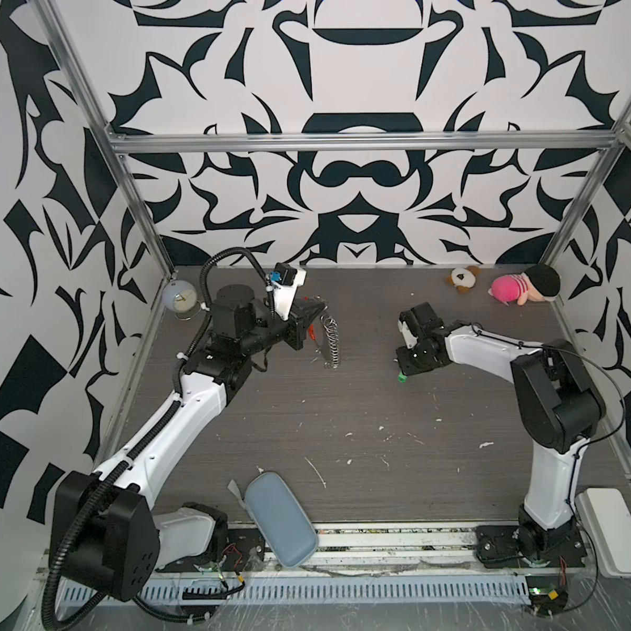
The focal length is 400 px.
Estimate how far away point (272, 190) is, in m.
1.090
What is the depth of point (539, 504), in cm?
63.8
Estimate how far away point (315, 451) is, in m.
0.882
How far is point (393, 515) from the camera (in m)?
0.796
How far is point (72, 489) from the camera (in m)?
0.411
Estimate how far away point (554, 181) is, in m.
1.066
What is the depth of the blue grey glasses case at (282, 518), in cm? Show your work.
True size ≈ 18.3 cm
Opposite edges: (257, 474), (306, 561)
Size in the image = √((306 - 257)² + (561 - 474)²) = 100 px
Depth = focal length × true size / size in the image = 400 × 18.3 / 100 = 73.2 cm
